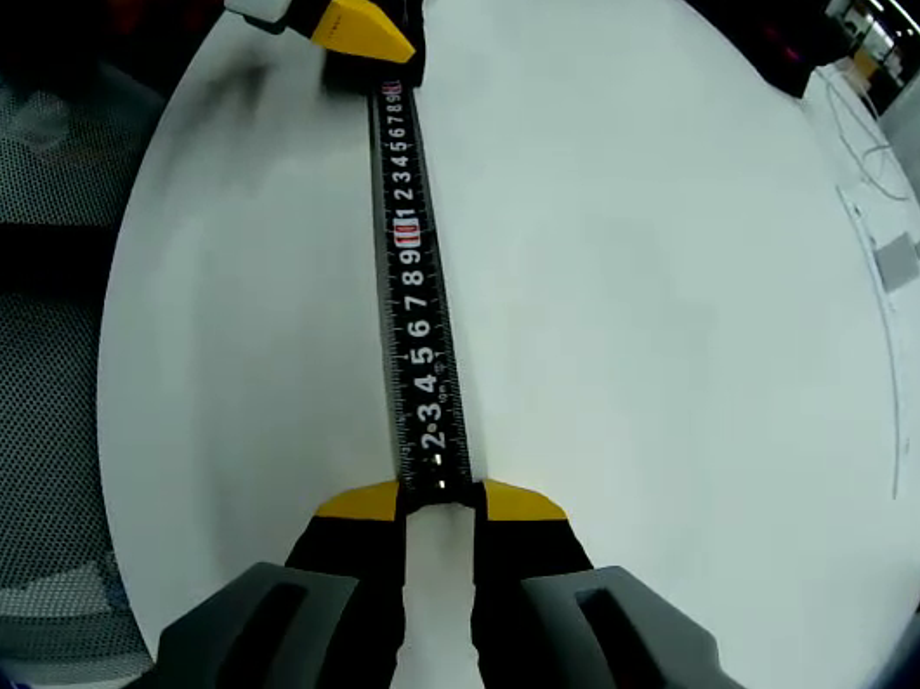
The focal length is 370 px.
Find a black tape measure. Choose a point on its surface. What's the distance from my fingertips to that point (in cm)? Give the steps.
Where the fingertips would meet: at (453, 468), depth ≈ 12.5 cm
Black tape measure: at (420, 360), depth ≈ 12.2 cm
Ahead = object depth - fingertip depth = 12.2 - 12.5 = -0.3 cm
Right of the fingertips ≈ -1.1 cm
Down from the fingertips ≈ -4.2 cm
Total distance = √(ahead² + right² + down²) = √((-0.3)² + (-1.1)² + (-4.2)²) = 4.4 cm
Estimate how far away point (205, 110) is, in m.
0.199
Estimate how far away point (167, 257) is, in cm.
15.9
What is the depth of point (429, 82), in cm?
18.9
